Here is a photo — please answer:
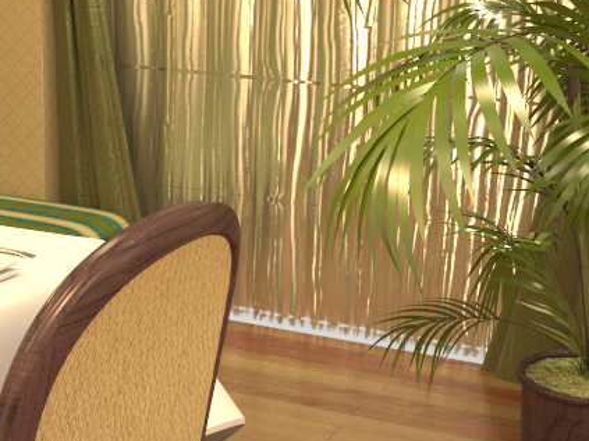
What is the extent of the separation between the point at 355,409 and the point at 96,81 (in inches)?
54.1

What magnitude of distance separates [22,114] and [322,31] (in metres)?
1.02

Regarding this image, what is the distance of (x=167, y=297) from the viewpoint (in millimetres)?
1232

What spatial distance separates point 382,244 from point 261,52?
2.28 feet

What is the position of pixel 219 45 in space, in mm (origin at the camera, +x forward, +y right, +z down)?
(3870, -232, -539)

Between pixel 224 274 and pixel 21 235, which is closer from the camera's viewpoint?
pixel 224 274

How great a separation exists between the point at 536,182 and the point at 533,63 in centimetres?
43

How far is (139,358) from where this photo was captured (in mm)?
1231

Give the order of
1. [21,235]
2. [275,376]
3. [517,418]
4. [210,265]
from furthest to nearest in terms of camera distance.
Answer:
[275,376], [517,418], [21,235], [210,265]

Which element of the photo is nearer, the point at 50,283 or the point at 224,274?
the point at 224,274

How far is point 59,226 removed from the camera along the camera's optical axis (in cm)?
368

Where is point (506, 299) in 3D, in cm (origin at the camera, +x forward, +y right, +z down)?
(316, 54, 20)

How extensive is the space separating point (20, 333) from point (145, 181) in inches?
99.9

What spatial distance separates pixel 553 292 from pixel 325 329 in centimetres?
126

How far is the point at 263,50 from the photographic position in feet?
12.5

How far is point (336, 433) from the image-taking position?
3093mm

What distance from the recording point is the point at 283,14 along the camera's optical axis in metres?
3.76

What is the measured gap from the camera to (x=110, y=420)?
1212 millimetres

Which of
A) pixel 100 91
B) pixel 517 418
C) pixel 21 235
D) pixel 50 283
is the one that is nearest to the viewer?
pixel 50 283

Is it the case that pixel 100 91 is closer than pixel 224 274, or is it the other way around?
pixel 224 274

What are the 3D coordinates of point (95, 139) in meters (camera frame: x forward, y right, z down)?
(3.93, -0.63, -0.25)

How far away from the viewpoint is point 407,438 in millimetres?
3075

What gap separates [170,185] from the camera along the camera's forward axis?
403 cm
